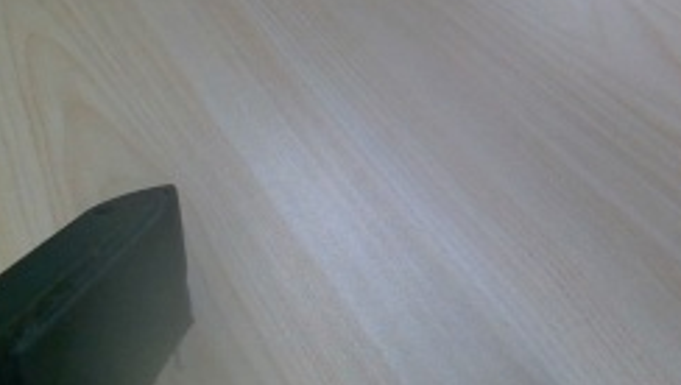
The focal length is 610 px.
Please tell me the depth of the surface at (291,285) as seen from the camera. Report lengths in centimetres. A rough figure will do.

17

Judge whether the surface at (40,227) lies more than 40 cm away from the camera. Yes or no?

no

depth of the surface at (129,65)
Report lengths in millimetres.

223

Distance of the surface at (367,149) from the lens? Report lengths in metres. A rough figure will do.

0.19

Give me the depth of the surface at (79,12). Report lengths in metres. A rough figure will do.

0.24

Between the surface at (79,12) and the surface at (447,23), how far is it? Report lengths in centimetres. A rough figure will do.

14

